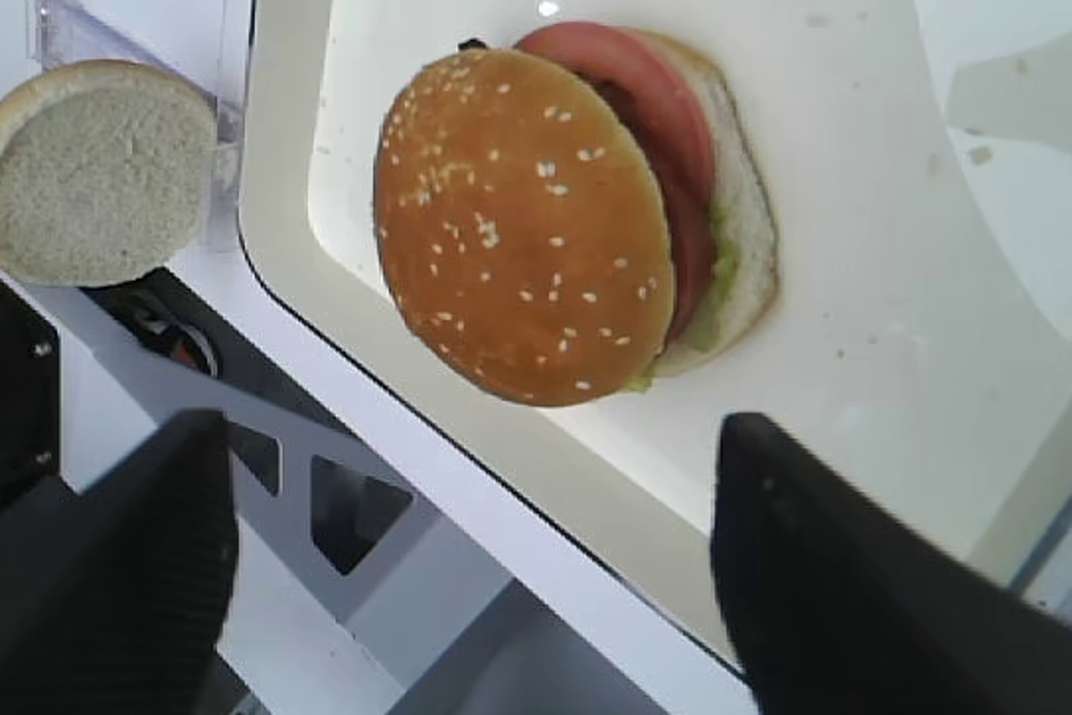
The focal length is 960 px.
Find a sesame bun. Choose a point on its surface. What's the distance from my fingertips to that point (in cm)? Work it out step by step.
Where the fingertips would meet: at (473, 485), depth ~ 11.9 cm
Sesame bun: at (520, 220), depth ~ 20.1 cm
Ahead = object depth - fingertip depth = 20.1 - 11.9 = 8.2 cm
Right of the fingertips ~ 1.0 cm
Down from the fingertips ~ -3.3 cm
Straight-line distance = sqrt(ahead**2 + right**2 + down**2) = sqrt(8.2**2 + 1.0**2 + (-3.3)**2) = 8.9 cm
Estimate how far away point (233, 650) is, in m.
0.614
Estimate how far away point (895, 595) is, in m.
0.079
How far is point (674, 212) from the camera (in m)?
0.213
